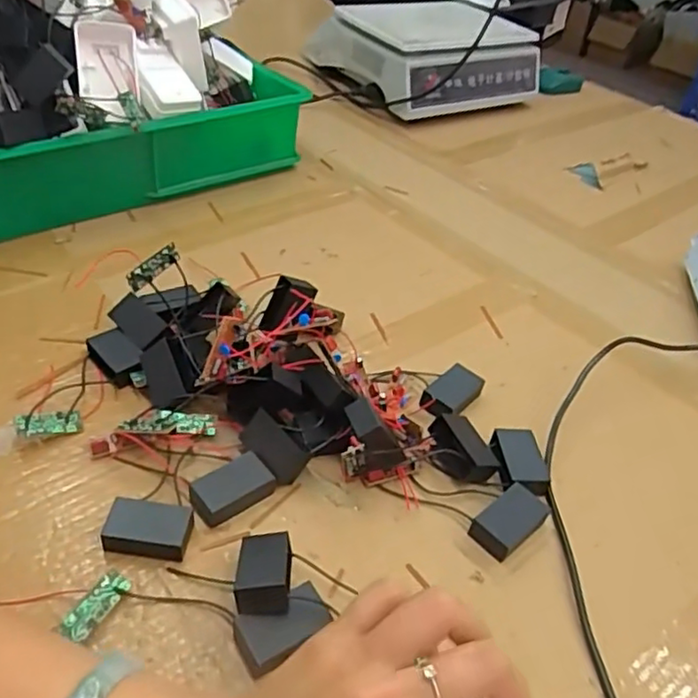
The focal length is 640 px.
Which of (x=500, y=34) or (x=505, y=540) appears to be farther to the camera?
(x=500, y=34)

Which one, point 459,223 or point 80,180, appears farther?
point 459,223

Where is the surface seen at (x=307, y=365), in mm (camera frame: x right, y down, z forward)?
(-31, 12, 472)

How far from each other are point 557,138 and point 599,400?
25.76 inches

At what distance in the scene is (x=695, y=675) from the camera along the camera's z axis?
14.41 inches

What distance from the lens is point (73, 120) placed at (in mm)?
589

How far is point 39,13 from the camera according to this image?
0.60 meters

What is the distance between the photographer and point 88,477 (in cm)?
41.8

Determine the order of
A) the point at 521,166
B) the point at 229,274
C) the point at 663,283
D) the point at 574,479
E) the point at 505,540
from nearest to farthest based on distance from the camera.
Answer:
the point at 505,540, the point at 574,479, the point at 229,274, the point at 663,283, the point at 521,166

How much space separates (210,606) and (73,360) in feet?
0.79

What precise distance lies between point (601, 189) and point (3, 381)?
2.471ft

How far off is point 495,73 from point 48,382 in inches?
33.44

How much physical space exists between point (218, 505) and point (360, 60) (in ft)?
2.68

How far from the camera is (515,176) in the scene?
2.888 feet

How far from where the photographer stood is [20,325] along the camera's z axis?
1.706 ft

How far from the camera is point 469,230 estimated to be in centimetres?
74.1

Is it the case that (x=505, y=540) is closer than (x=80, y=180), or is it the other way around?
(x=505, y=540)

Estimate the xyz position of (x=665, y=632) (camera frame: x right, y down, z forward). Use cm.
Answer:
(18.9, 17.0, 38.5)

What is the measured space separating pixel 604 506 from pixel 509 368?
0.15 metres

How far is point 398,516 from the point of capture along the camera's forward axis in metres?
0.43

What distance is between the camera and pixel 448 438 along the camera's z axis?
465 mm

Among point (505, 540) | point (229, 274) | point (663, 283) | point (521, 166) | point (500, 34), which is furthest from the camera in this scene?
point (500, 34)

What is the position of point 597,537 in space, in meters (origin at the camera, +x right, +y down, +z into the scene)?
(0.168, 0.128, 0.436)
